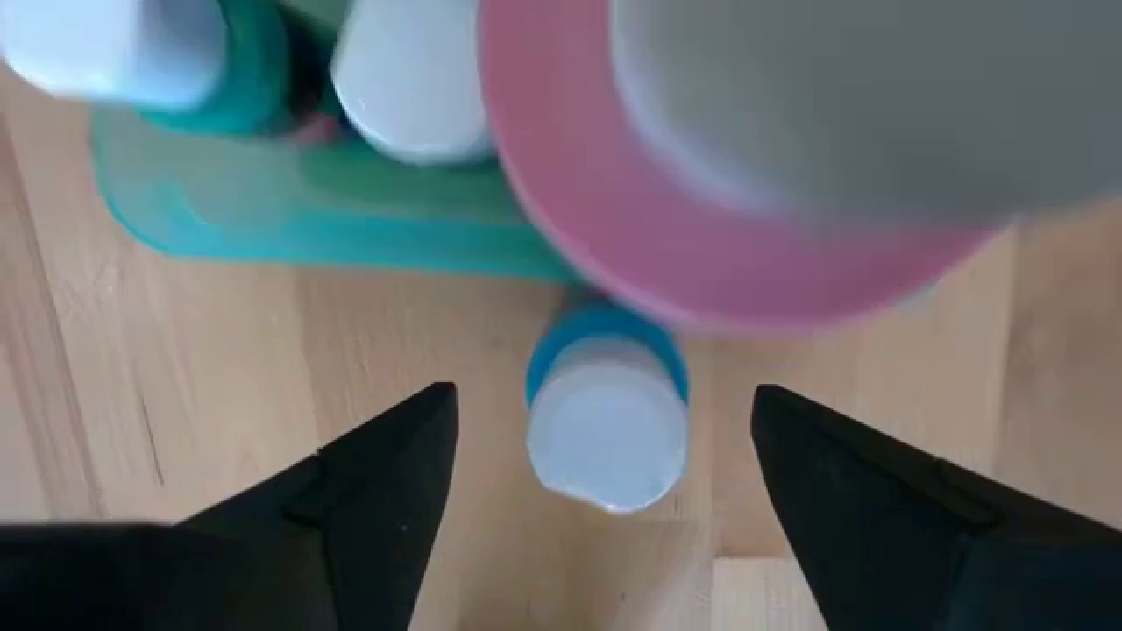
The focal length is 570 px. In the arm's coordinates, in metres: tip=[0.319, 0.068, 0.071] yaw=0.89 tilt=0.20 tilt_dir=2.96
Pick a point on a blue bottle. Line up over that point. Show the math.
Blue bottle: pixel (603, 412)
Where the gripper would land: (613, 407)
Offset right in the image ≈ -0.002 m
Offset up in the image ≈ 0.006 m
Image right, in the arm's axes = (cos(yaw), sin(yaw)) = (cos(0.89), sin(0.89)) = (0.629, 0.777)
Image up, in the arm's axes = (-sin(yaw), cos(yaw)) = (-0.777, 0.629)
Move = offset right × image right + offset up × image up = -0.002 × (0.629, 0.777) + 0.006 × (-0.777, 0.629) = (-0.006, 0.002) m
New position = tip + move = (0.319, 0.068) + (-0.006, 0.002) = (0.313, 0.070) m
Length of the move = √((-0.006)² + 0.002²) = 0.006 m
Lined up to begin with (within 0.02 m)? 0.006 < 0.02, so yes
